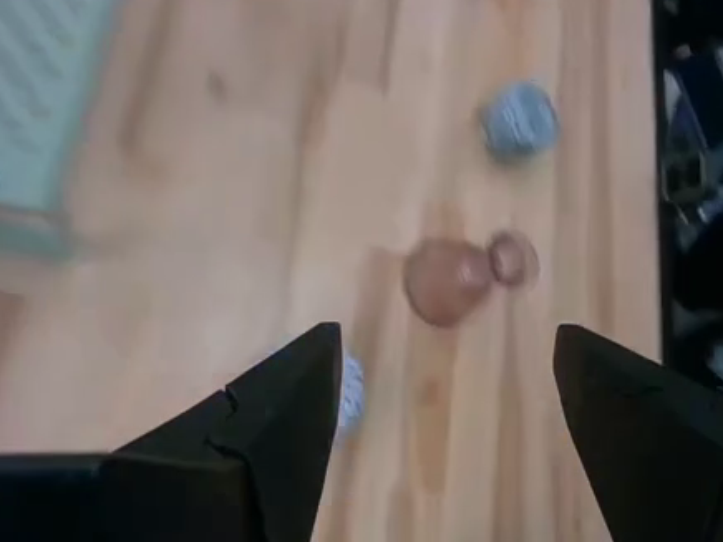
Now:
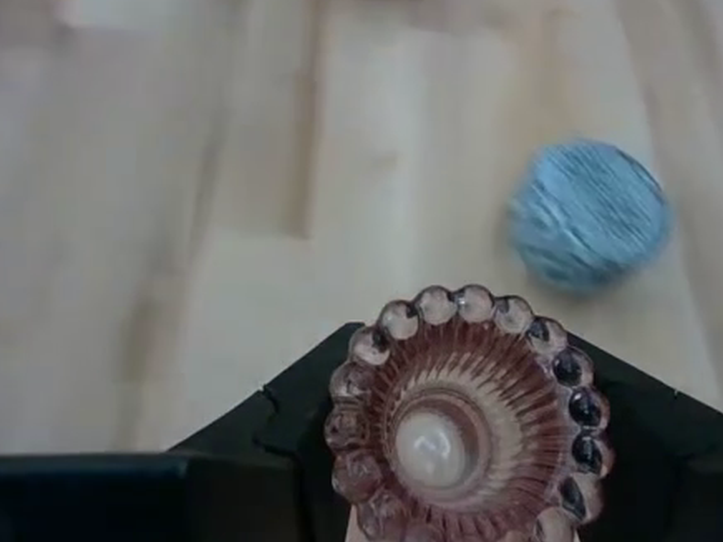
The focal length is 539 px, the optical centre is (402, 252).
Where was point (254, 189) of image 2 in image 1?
[363, 62]
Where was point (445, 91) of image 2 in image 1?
[462, 33]
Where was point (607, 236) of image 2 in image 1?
[529, 132]
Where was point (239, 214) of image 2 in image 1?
[355, 74]
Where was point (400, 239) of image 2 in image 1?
[430, 110]
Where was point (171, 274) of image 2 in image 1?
[322, 96]
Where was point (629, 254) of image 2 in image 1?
[536, 141]
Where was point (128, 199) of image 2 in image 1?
[300, 49]
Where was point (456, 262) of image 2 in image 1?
[455, 129]
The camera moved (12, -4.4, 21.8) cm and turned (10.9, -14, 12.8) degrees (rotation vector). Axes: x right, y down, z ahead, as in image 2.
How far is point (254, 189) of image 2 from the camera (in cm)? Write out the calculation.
In image 1: (363, 62)
Lens distortion: small
Corrected for the turn = (363, 62) rotated by (-10.9, 14, -12.8) degrees = (465, 169)
Shift in x = 465 - 254 = 211 px
Pixels from centre = 465 - 402 = 63 px
Depth = (focal length × move right - pixels from centre × move ahead) / shift = (539 × 12 - 63 × 21.8) / 211 = (6468 - 1373.4) / 211 = 5094.6 / 211 = 24.1 cm
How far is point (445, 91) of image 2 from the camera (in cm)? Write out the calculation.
In image 1: (462, 33)
Lens distortion: small
Corrected for the turn = (462, 33) rotated by (-10.9, 14, -12.8) degrees = (554, 115)
Shift in x = 554 - 445 = 109 px
Pixels from centre = 554 - 402 = 152 px
Depth = (focal length × move right - pixels from centre × move ahead) / shift = (539 × 12 - 152 × 21.8) / 109 = (6468 - 3313.6) / 109 = 3154.4 / 109 = 28.9 cm
